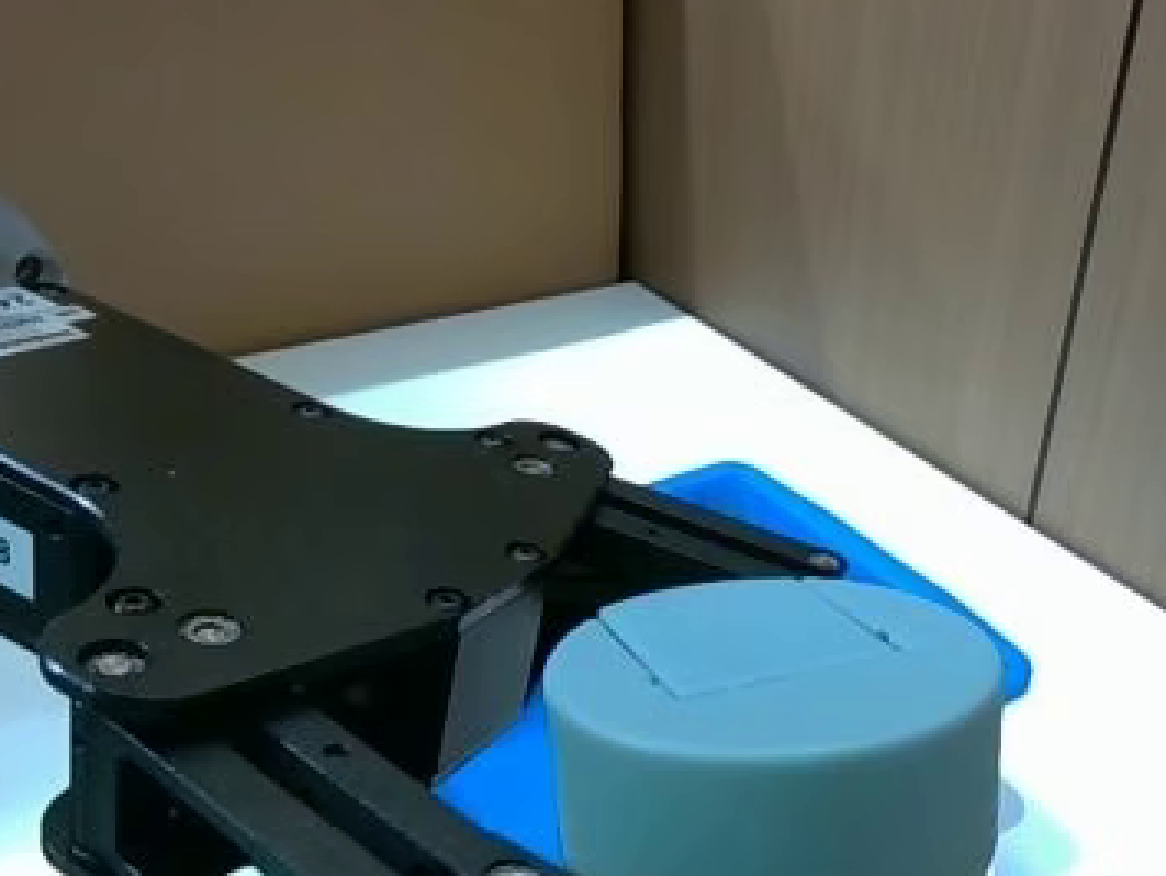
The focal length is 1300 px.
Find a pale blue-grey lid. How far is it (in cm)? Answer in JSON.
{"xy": [772, 742], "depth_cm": 11.3}
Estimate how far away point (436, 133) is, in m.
0.778
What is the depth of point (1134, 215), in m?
0.571
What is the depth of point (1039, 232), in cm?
61.5
